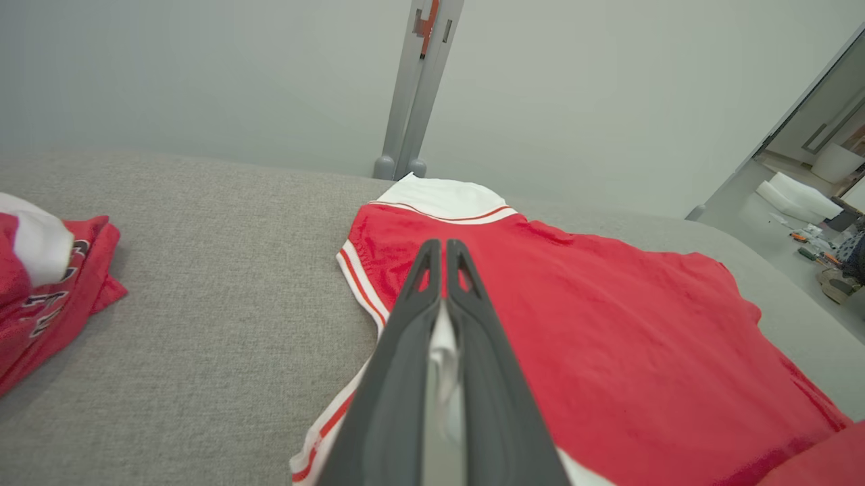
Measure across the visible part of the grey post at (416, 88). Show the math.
Real size ≈ 7.8 cm
Opposite edges: (395, 83), (436, 93)
Size in pixels = √((436 − 395)² + (93 − 83)²) = 42 px
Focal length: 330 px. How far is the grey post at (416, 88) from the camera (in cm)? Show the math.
Distance from the camera = focal length × real size ÷ size in pixels = 330 × 7.8 ÷ 42 = 61.3 cm
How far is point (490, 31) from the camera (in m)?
0.557
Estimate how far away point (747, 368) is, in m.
0.271
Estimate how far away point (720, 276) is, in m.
0.355
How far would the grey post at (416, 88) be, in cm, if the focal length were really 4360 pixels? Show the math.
Distance from the camera = focal length × real size ÷ size in pixels = 4360 × 7.8 ÷ 42 = 809.7 cm
